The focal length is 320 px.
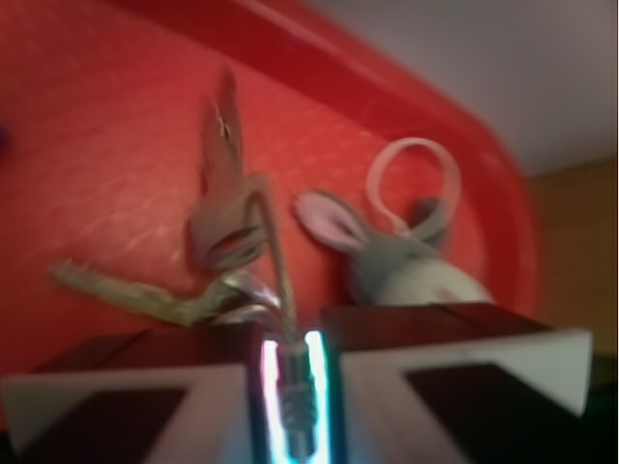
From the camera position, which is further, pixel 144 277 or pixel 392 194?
pixel 392 194

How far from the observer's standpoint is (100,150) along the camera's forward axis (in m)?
0.081

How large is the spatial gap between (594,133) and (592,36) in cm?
4.6

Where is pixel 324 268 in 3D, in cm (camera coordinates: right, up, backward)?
(1.0, -1.0, -10.4)

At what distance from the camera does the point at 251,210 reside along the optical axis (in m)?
0.094

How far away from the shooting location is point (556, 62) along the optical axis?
0.293ft

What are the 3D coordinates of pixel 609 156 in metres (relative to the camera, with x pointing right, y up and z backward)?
(0.128, 0.033, -0.115)

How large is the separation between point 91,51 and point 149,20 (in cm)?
2.0

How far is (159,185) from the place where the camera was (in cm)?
8.7

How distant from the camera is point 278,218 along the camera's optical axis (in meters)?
0.099

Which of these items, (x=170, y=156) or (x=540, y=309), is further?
(x=540, y=309)

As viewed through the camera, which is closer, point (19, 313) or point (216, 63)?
point (19, 313)

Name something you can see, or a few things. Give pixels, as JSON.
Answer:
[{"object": "ring", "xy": [454, 181]}]

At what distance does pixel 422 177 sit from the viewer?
125 mm

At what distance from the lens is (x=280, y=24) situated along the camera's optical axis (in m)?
0.091

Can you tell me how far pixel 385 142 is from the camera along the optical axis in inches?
4.70

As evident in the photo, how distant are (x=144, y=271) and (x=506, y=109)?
0.440 ft

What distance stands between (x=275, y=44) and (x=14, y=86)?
7.3 centimetres
